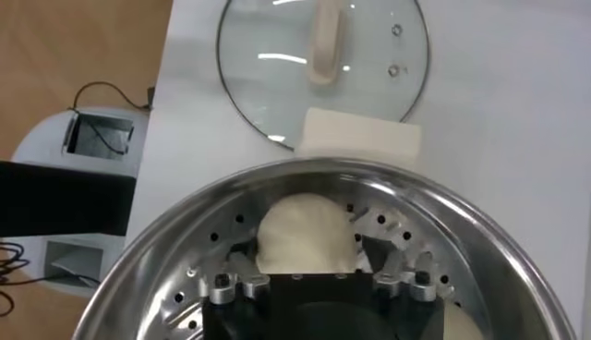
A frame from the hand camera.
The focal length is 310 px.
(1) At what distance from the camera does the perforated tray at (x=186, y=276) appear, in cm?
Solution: The perforated tray at (x=186, y=276) sits about 24.4 cm away.
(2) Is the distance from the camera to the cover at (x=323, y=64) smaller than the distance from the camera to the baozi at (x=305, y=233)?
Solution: no
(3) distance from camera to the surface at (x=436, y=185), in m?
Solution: Approximately 0.176 m.
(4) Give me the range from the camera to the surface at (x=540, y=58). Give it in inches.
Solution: That's 15.7 in.
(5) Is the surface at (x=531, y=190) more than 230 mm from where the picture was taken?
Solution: yes
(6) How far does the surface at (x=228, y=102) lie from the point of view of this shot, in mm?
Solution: 400 mm, roughly.
